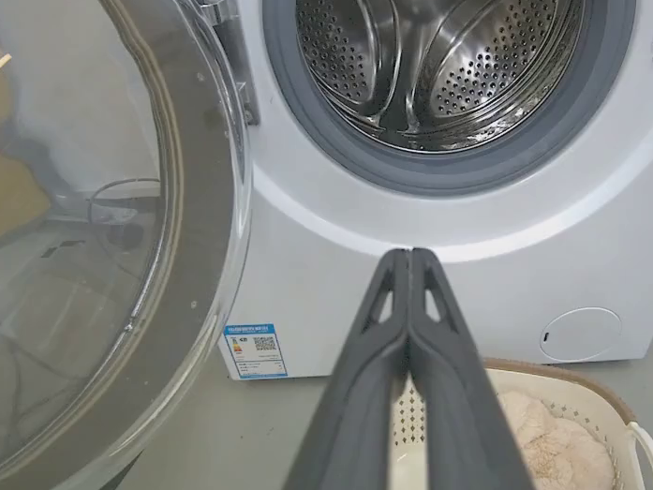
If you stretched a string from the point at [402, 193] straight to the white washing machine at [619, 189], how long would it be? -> approximately 24.2cm
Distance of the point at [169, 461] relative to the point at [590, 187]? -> approximately 63.9cm
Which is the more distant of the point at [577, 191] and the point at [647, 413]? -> the point at [647, 413]
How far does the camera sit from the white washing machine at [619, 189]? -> approximately 44.9cm
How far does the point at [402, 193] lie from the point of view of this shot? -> approximately 51.2cm
